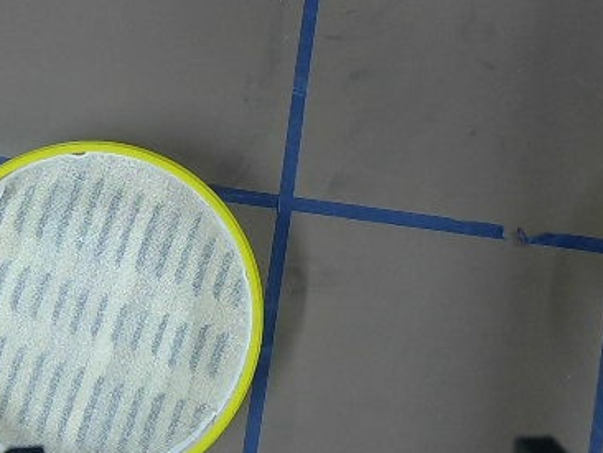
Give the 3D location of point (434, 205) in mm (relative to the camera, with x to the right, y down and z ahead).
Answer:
(93, -16, 550)

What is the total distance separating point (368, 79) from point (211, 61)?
0.112 m

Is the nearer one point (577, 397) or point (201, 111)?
point (201, 111)

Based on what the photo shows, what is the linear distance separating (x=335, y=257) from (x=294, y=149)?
3.22 inches

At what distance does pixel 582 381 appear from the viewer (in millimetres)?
566

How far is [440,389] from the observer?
555mm

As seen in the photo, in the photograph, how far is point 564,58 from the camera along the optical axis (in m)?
0.556

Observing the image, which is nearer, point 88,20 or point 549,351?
point 88,20

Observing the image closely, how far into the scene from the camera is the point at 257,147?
0.535 m

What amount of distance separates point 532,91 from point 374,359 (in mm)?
221

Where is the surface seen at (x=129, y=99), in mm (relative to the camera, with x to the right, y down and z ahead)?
(-121, -89, 524)

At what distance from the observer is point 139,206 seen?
0.500m

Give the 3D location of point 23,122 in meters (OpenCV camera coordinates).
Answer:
(-0.195, -0.073, 0.516)

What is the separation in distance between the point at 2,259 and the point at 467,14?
36.5 cm

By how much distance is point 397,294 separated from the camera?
0.549m

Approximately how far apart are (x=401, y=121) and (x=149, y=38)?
18.8 cm

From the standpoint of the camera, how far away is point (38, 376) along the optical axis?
0.499m

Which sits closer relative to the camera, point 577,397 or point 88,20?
point 88,20

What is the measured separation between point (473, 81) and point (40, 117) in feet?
1.010

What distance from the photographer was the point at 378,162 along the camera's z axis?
1.786ft

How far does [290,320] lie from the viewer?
0.542 m
